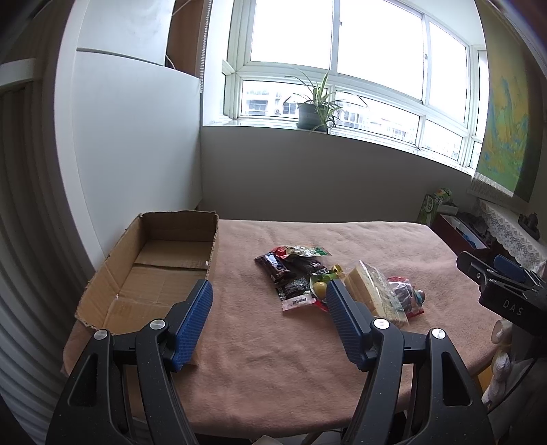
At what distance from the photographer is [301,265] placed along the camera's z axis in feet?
1.108

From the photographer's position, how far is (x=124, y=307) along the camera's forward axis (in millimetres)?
242

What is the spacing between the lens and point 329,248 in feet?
1.351

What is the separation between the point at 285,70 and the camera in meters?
1.189

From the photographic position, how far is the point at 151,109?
0.379 m

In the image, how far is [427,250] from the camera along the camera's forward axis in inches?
16.48

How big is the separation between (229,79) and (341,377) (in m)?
1.609

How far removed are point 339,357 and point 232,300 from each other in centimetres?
17.1

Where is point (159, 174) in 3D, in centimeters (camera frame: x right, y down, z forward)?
(-29.0, -13.9, 48.6)

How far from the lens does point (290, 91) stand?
1.310m

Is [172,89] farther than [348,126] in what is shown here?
No

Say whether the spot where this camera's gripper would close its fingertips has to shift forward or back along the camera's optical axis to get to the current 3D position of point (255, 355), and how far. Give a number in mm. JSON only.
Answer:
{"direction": "forward", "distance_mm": 90}

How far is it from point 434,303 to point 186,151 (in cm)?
80.1

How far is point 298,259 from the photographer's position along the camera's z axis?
346mm

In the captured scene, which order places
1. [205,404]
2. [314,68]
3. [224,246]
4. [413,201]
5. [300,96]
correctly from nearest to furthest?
1. [205,404]
2. [224,246]
3. [300,96]
4. [413,201]
5. [314,68]

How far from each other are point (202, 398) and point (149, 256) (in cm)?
26.8

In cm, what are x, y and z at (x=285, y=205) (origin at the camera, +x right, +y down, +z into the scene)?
(7.1, -9.4, 90.8)

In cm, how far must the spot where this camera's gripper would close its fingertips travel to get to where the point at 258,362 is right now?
15.0

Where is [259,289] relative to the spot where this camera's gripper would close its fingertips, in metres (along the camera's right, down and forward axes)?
(-0.015, 0.060, 0.186)

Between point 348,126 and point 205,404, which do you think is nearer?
point 205,404

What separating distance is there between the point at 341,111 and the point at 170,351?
5.610ft

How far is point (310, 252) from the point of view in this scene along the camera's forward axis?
1.159 ft

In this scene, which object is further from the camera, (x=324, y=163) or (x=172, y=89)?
(x=324, y=163)

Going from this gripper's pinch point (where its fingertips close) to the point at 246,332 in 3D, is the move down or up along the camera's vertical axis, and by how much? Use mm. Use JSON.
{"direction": "down", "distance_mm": 102}

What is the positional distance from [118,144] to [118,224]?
0.151 meters

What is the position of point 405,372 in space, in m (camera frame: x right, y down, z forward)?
(0.180, 0.192, 0.185)

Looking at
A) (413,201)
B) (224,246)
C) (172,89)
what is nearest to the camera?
(224,246)
